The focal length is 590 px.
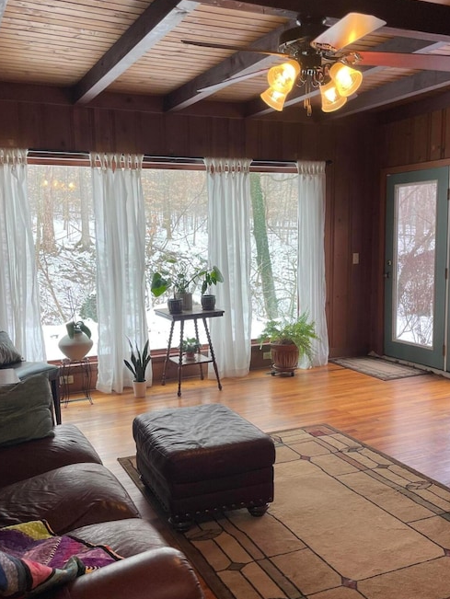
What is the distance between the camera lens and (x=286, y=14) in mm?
2767

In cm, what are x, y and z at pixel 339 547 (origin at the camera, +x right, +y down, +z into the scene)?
(52, 114, 266)

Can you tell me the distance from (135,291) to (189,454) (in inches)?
114

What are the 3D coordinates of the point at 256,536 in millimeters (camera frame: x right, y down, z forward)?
(149, 1132, 2765)

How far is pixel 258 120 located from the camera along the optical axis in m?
6.00

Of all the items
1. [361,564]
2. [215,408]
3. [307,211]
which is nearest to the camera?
[361,564]

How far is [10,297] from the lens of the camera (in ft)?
16.3

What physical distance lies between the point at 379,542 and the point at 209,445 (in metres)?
0.90

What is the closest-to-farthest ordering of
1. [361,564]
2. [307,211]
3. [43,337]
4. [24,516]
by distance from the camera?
[24,516] → [361,564] → [43,337] → [307,211]

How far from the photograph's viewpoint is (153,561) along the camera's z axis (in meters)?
1.44

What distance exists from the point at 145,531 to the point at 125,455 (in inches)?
76.6

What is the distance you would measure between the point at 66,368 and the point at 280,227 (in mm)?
2647

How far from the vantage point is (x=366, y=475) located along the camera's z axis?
3.43 meters

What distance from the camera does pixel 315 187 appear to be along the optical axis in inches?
245

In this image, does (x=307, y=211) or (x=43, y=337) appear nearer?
(x=43, y=337)

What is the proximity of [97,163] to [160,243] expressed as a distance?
3.24 ft

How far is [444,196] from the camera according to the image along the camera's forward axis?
571cm

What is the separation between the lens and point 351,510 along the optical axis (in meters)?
3.00

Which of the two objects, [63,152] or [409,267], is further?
[409,267]

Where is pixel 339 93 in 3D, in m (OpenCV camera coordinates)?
(0.55, -0.98, 2.83)

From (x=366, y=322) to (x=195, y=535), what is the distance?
449 centimetres

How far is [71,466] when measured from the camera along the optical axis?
2.52 metres

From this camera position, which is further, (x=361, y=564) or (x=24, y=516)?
(x=361, y=564)
